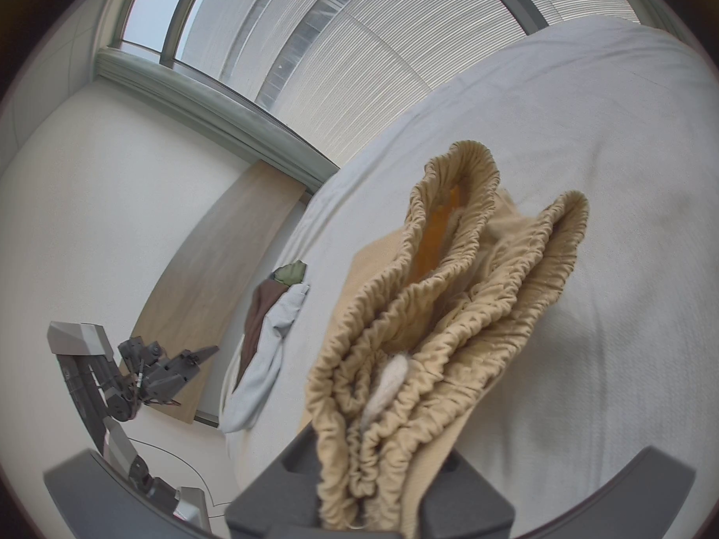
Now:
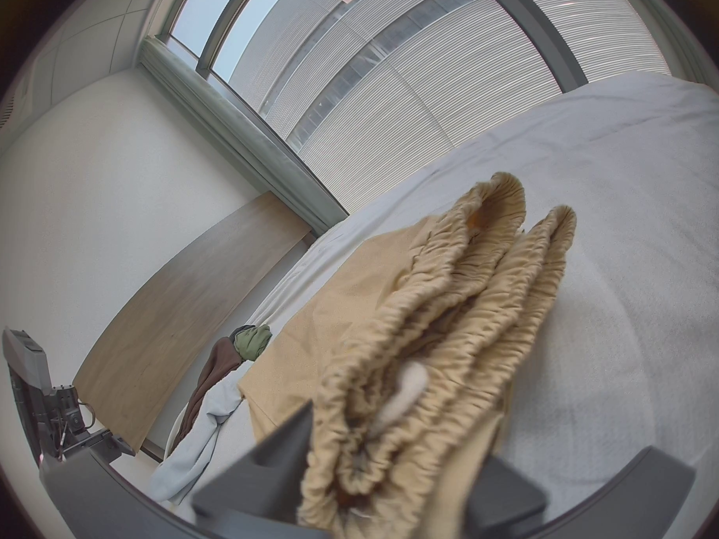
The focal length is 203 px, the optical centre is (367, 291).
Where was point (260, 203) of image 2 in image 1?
[254, 172]
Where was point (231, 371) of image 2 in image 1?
[282, 295]
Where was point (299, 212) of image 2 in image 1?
[291, 173]
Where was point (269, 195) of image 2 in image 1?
[260, 163]
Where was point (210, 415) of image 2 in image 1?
[274, 328]
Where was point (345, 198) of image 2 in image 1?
[331, 151]
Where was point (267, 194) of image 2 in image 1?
[258, 163]
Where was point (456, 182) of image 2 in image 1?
[434, 121]
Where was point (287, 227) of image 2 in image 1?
[284, 189]
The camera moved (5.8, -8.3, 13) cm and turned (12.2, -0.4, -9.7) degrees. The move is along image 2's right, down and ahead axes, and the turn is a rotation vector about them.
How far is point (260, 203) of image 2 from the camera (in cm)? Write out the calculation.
In image 1: (254, 172)
Lens distortion: too large to triangulate
Depth by eye ~ 110.8 cm
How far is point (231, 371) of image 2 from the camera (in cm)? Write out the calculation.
In image 1: (282, 295)
Lens distortion: too large to triangulate
Depth by eye ~ 34.0 cm
